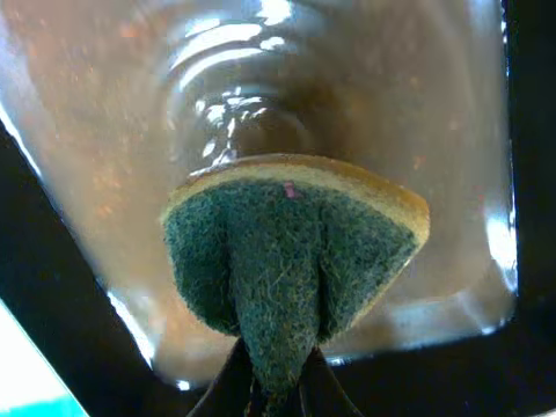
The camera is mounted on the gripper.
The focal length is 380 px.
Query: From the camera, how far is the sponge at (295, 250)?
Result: Roughly 8.5 cm.
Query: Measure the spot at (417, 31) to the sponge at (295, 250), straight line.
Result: Roughly 8.6 cm.
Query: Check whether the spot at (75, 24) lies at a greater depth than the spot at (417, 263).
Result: No.
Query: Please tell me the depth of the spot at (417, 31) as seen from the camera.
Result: Roughly 12.1 cm.
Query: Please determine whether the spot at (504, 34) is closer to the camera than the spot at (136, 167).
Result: Yes.
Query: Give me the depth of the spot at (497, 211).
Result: Roughly 14.6 cm.
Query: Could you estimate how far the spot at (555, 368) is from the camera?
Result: Roughly 14.3 cm.
